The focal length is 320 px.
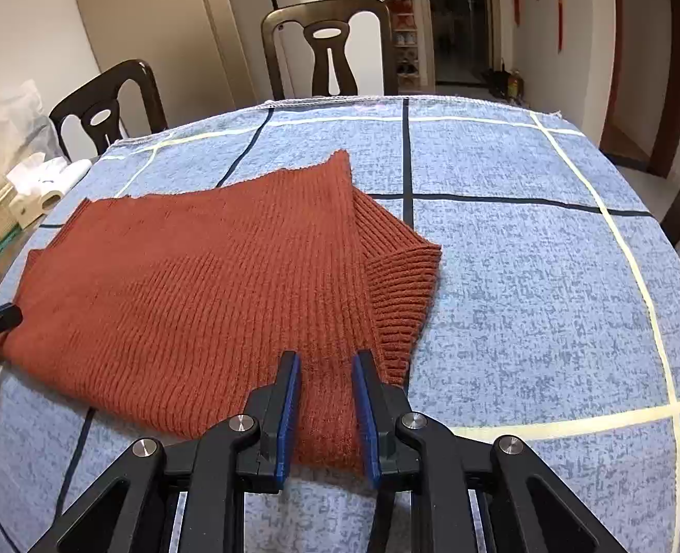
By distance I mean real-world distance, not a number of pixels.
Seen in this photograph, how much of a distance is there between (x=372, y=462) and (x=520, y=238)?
163 mm

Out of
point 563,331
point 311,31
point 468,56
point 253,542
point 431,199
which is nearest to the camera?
point 253,542

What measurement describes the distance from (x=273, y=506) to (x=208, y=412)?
4.7 cm

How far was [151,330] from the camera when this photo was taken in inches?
5.76

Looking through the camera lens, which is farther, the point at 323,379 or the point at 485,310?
the point at 485,310

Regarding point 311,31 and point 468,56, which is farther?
point 468,56

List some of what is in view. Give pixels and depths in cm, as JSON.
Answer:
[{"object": "blue tablecloth", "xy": [534, 296], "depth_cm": 14.6}]

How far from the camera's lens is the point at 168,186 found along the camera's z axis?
287 mm

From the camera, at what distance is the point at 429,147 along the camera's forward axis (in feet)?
0.857

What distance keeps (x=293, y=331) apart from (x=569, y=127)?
0.388 meters

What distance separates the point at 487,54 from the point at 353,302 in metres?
3.521

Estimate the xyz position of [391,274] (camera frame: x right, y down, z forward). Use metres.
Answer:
(0.025, -0.001, 0.156)

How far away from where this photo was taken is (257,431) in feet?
0.243

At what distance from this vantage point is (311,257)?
16.7 centimetres

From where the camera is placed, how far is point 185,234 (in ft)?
0.676

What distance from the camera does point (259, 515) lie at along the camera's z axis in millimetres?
97

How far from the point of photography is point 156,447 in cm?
6.2

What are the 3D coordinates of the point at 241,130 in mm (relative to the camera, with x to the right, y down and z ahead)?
(-116, -174, 341)
